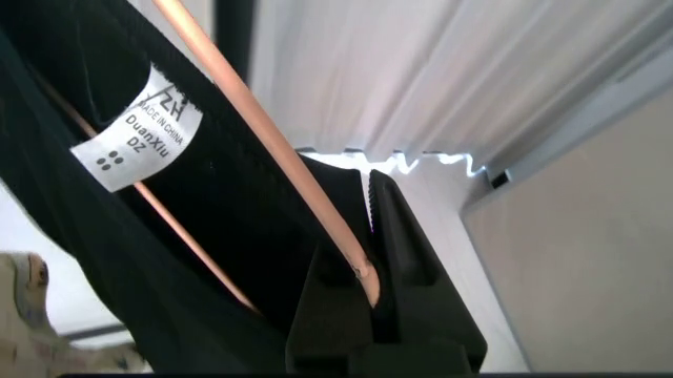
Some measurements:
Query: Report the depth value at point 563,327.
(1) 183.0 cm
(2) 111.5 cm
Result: (2) 111.5 cm
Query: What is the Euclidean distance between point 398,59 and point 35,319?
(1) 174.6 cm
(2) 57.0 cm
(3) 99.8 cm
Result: (3) 99.8 cm
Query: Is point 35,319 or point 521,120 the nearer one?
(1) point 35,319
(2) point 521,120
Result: (1) point 35,319
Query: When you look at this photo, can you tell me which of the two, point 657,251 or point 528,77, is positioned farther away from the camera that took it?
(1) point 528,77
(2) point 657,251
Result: (1) point 528,77
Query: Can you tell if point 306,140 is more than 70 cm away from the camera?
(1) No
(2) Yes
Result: (2) Yes
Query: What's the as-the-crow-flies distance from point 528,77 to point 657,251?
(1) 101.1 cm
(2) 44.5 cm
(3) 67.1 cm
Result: (3) 67.1 cm
